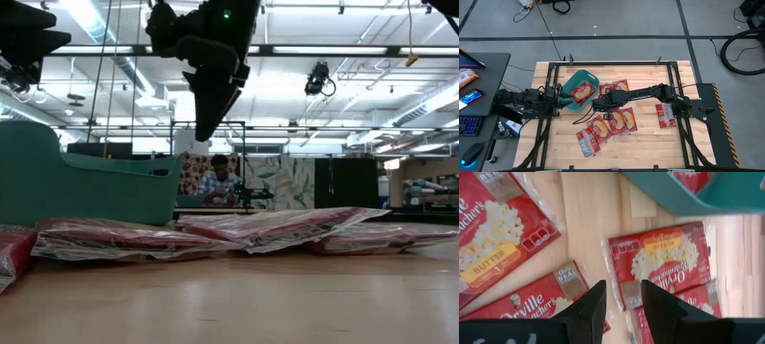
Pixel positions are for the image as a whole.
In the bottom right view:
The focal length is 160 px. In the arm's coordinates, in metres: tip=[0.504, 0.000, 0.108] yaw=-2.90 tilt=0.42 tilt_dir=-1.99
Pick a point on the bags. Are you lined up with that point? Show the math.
Bags: at (669, 260)
Going straight down, the gripper lands at: (597, 270)
Error right in the image ~ 0.112 m
Error up in the image ~ 0.014 m
Image right, in the arm's axes = (cos(yaw), sin(yaw)) = (cos(-2.90), sin(-2.90)) = (-0.971, -0.239)
Image up, in the arm's axes = (-sin(yaw), cos(yaw)) = (0.239, -0.971)
Move = error right * image right + error up * image up = 0.112 * (-0.971, -0.239) + 0.014 * (0.239, -0.971) = (-0.105, -0.040) m
Target = tip + move = (0.504, 0.000) + (-0.105, -0.040) = (0.399, -0.040) m
Distance to move = sqrt((-0.105)**2 + (-0.040)**2) = 0.112 m
Lined up (within 0.02 m)? 0.112 >= 0.02, so no
